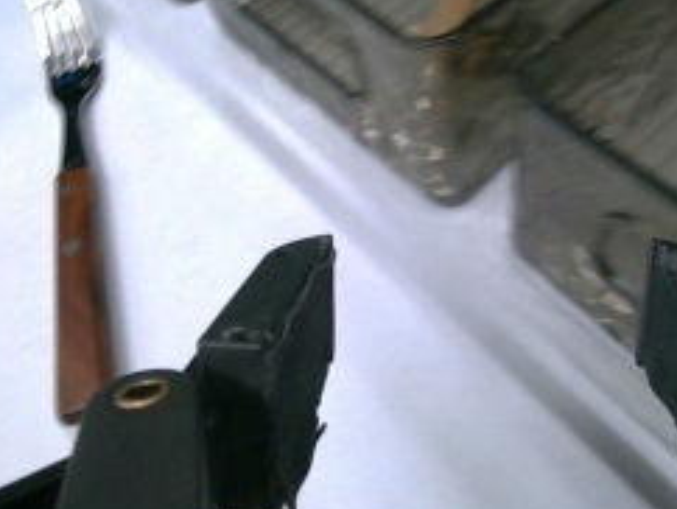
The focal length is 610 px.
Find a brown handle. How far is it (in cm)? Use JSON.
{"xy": [85, 350], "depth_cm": 19.0}
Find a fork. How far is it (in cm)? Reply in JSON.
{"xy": [68, 46], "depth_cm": 27.7}
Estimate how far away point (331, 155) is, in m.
0.228
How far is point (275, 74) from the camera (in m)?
0.252
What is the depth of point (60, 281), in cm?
20.3
